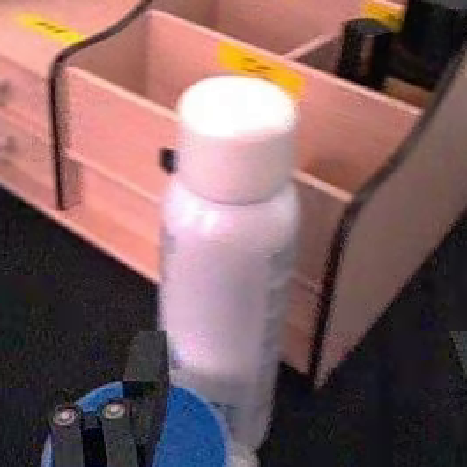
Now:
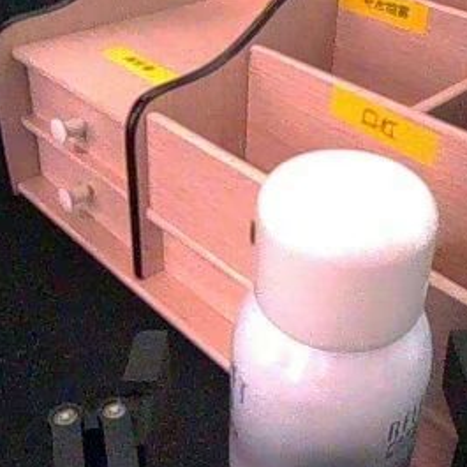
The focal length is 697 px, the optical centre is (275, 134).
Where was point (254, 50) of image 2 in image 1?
[152, 13]
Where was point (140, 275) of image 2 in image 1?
[62, 207]
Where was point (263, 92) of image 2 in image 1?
[161, 48]
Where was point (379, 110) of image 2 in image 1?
[257, 58]
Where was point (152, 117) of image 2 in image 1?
[70, 70]
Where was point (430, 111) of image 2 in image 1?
[298, 59]
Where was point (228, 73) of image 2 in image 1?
[131, 33]
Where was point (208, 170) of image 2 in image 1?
[122, 110]
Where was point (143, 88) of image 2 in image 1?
[59, 47]
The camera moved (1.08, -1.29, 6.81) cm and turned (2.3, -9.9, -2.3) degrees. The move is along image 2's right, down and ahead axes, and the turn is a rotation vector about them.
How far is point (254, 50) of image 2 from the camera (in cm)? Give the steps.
Match in image 1: (152, 13)
Lens distortion: small
Corrected for the turn = (152, 13) rotated by (-2.3, 9.9, 2.3) degrees = (278, 41)
Parallax in x = 278 − 254 = 24 px
Pixels from centre = 278 − 275 = 3 px
Depth = (focal length × move right − pixels from centre × move ahead) ÷ parallax = (697 × 1.08 − 3 × 6.81) ÷ 24 = (752.76 − 20.43) ÷ 24 = 732.33 ÷ 24 = 30.5 cm
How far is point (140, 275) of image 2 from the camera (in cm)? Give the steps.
Match in image 1: (62, 207)
Lens distortion: small
Corrected for the turn = (62, 207) rotated by (-2.3, 9.9, 2.3) degrees = (184, 226)
Parallax in y = 226 − 275 = -49 px
Pixels from centre = 226 − 134 = 92 px
Depth = (focal length × move down − pixels from centre × move ahead) ÷ parallax = (697 × (-1.29) − 92 × 6.81) ÷ (-49) = (-899.13 − 626.52) ÷ (-49) = -1525.65 ÷ (-49) = 31.1 cm
